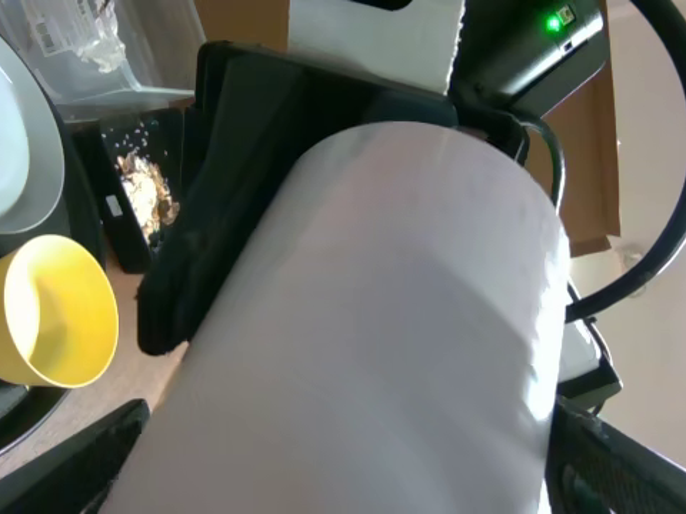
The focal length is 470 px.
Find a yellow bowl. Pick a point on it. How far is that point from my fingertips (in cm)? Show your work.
Where the fingertips would meet: pixel (343, 422), depth: about 9.5 cm
Yellow bowl: pixel (40, 313), depth: about 38.6 cm
Ahead = object depth - fingertip depth = 38.6 - 9.5 = 29.1 cm
Right of the fingertips: about -25.7 cm
Down from the fingertips: about 1.3 cm
Distance = sqrt(ahead^2 + right^2 + down^2) = sqrt(29.1^2 + (-25.7)^2 + 1.3^2) = 38.8 cm
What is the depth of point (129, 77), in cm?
43.6
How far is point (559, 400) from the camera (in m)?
0.089
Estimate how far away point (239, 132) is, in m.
0.101
